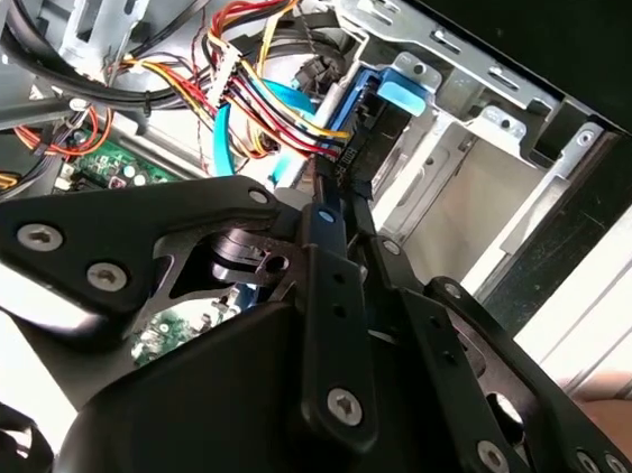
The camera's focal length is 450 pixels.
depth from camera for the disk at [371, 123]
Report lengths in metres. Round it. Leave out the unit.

0.16

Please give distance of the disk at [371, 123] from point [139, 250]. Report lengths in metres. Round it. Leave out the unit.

0.11

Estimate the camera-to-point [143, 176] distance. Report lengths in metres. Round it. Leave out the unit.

0.32

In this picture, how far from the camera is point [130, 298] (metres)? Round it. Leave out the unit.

0.07

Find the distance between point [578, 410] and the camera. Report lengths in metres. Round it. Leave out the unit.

0.10

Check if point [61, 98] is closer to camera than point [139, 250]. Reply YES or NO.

NO.

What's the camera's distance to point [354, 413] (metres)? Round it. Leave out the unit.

0.06

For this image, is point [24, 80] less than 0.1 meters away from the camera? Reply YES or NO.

NO.

